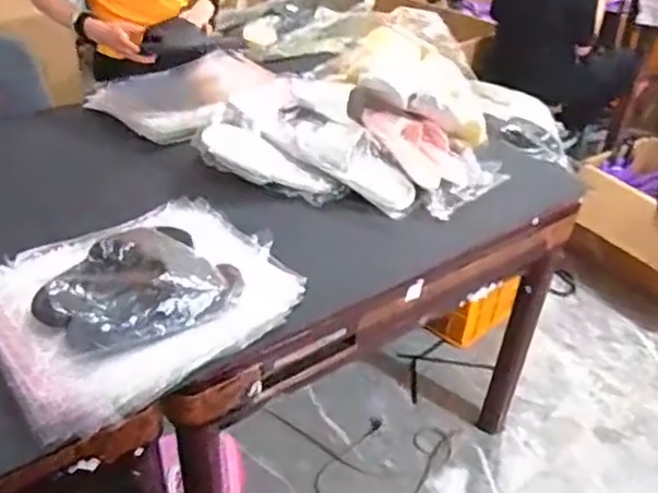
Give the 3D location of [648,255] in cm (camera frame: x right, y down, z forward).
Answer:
(115.7, 3.4, 243.6)

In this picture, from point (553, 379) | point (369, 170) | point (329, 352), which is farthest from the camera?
point (553, 379)

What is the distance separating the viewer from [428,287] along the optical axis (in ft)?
4.249

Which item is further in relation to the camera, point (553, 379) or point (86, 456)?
point (553, 379)

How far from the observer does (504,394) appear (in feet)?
6.167

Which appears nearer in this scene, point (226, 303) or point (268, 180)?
point (226, 303)

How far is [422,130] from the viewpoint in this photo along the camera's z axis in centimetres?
146.5

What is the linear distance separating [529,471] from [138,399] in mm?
1265

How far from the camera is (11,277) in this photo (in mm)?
1056

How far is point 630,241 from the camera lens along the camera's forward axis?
8.041 feet

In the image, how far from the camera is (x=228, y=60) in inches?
75.84

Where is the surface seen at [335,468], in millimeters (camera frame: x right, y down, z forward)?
(18, 624, 1894)

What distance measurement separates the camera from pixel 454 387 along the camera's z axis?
6.786 ft

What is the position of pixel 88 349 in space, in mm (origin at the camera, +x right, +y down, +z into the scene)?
(-351, 151, 986)

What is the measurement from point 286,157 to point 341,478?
3.221 ft

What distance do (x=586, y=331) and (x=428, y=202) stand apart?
123.9 centimetres

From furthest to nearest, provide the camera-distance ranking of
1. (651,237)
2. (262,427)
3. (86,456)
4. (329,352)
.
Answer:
1. (651,237)
2. (262,427)
3. (329,352)
4. (86,456)

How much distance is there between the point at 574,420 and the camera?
2022 mm

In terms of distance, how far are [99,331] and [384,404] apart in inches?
45.85

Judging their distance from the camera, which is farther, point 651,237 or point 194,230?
point 651,237

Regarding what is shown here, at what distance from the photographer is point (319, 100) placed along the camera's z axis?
149.3 centimetres

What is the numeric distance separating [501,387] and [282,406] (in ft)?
2.026

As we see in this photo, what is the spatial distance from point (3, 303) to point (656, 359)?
203.9cm
